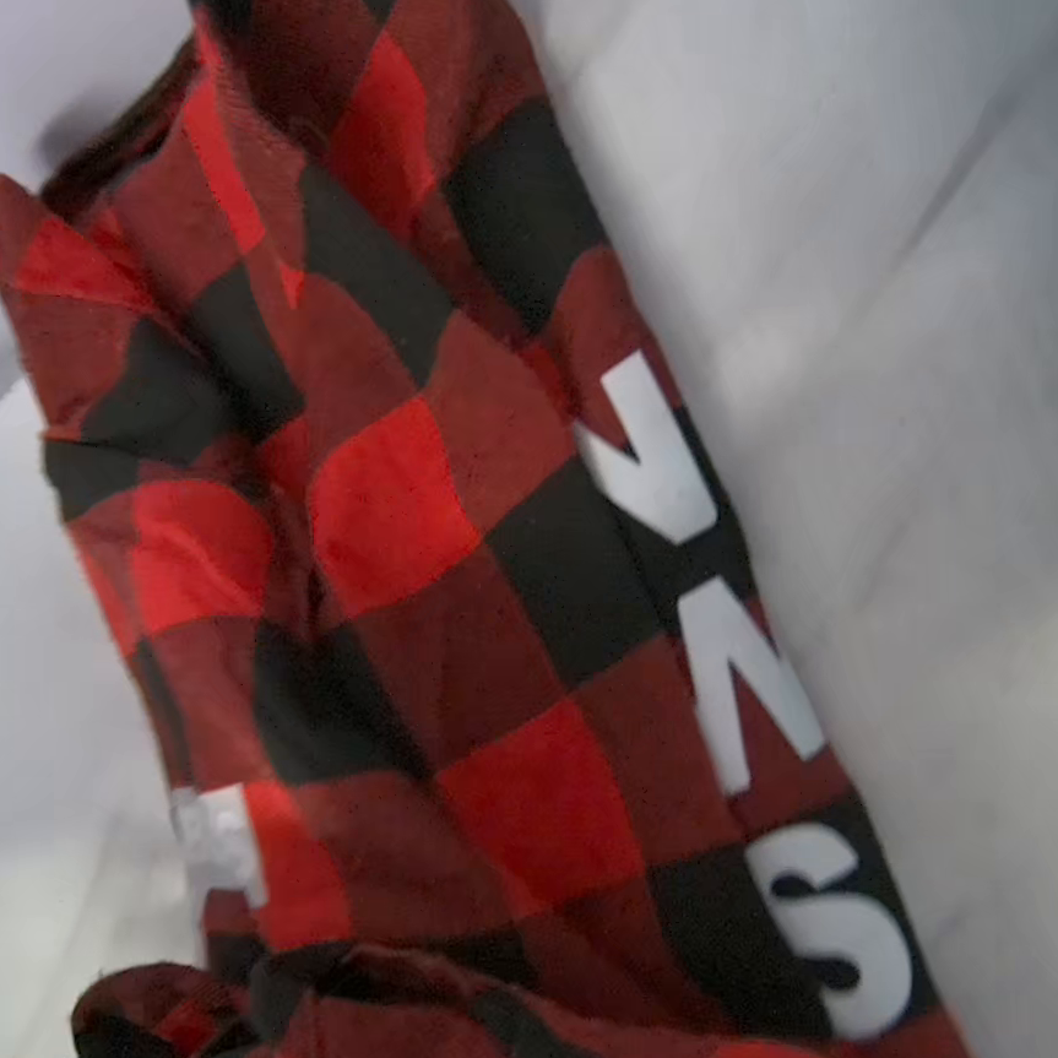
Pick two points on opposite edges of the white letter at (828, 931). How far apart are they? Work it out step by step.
Real size ≈ 1.7 cm
Edges: (794, 951), (879, 904)
Apparent size = √((879 − 794)² + (951 − 904)²) = 97 px
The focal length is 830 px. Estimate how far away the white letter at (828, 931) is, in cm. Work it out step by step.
Distance = focal length × real size ÷ apparent size = 830 × 1.7 ÷ 97 = 14.5 cm
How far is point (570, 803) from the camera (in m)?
0.170
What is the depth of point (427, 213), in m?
0.176
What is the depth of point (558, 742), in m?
0.171
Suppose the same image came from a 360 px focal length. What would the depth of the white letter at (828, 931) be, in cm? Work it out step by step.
Distance = focal length × real size ÷ apparent size = 360 × 1.7 ÷ 97 = 6.3 cm
